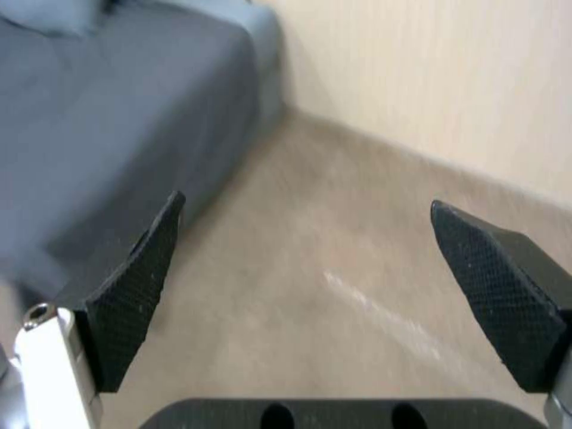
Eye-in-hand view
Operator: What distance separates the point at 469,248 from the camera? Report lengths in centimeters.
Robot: 10 centimeters
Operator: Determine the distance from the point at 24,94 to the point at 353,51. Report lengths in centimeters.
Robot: 87 centimeters
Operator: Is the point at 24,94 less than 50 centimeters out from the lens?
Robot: No
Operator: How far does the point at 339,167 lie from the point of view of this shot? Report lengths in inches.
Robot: 35 inches
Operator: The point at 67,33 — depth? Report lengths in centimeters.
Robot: 92 centimeters
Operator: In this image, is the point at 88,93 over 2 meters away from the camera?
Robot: No
